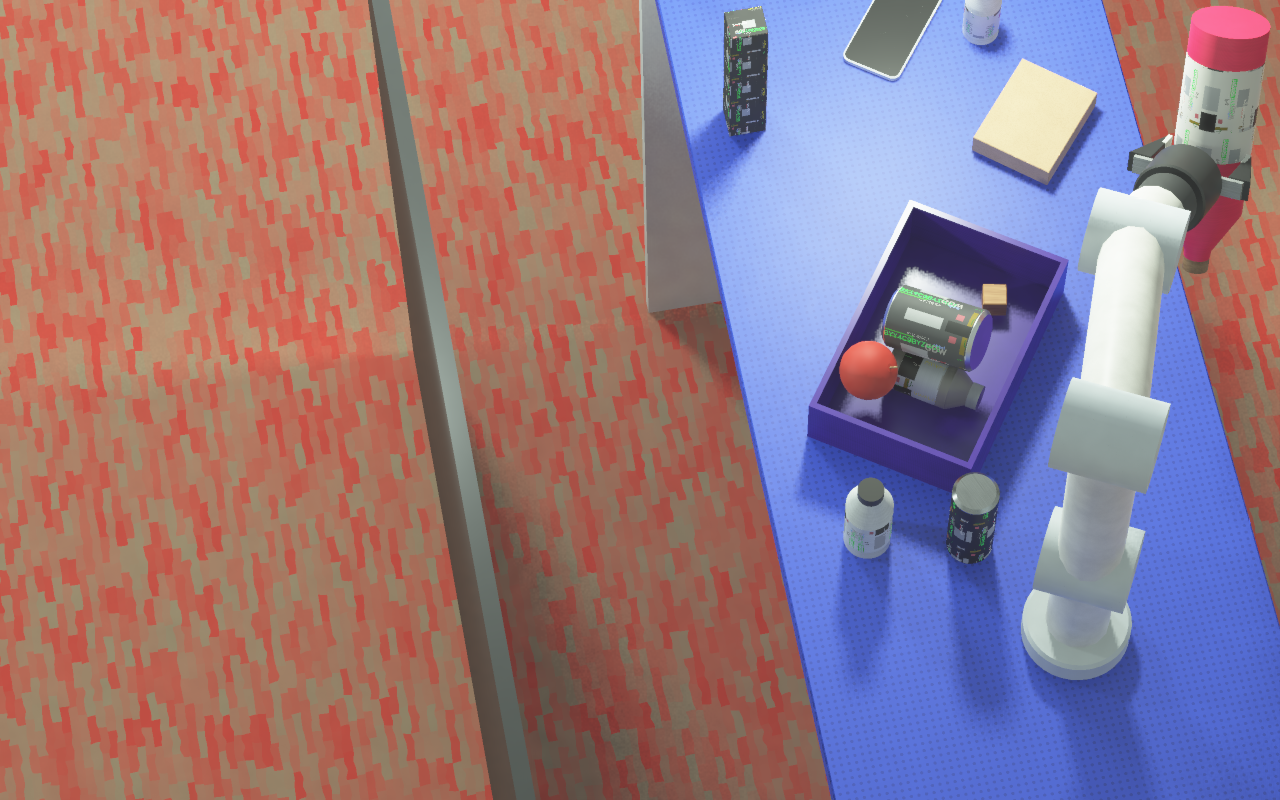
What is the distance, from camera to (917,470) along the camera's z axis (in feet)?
15.204

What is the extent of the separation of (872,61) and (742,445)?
2.985 feet

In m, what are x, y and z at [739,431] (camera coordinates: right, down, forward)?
(0.140, 0.044, 5.687)

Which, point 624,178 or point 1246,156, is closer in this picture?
point 1246,156

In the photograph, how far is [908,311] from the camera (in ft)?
15.151

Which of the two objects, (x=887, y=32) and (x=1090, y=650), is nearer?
(x=1090, y=650)

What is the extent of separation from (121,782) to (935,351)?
1447 mm

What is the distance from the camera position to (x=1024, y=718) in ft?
14.800

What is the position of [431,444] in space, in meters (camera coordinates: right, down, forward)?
(-0.287, 0.061, 5.569)

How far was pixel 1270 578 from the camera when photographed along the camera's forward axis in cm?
556.9

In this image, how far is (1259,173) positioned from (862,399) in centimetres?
137.9

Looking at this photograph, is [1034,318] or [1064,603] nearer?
[1064,603]

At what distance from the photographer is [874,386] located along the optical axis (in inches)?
181.58

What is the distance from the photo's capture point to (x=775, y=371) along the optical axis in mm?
4723

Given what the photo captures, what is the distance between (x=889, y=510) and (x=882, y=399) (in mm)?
206

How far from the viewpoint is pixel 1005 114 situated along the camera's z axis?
15.911ft

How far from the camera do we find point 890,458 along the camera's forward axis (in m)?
4.638
